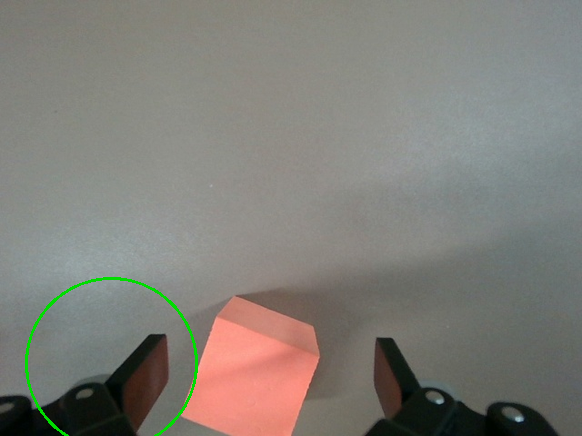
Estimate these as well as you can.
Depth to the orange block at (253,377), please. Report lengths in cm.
19.5 cm.
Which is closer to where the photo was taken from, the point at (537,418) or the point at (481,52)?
The point at (537,418).
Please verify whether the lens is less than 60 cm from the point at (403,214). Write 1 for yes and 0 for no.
1
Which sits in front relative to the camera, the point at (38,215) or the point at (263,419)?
The point at (263,419).
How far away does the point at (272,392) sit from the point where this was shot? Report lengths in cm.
19.5 cm.
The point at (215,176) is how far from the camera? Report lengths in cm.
25.7 cm.
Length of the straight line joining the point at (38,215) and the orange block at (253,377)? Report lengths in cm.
19.9 cm.
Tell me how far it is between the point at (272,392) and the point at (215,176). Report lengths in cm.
14.9 cm.
